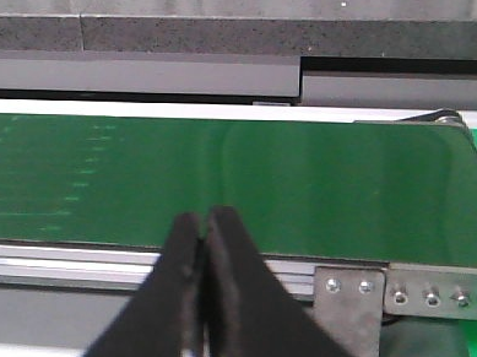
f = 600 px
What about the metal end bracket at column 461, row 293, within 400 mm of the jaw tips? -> Yes.
